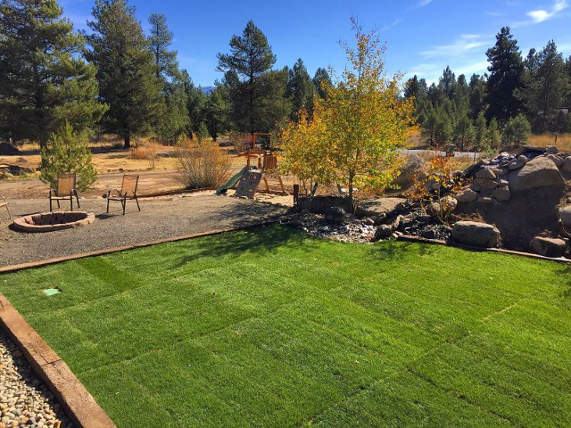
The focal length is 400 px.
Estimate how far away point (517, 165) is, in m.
8.820
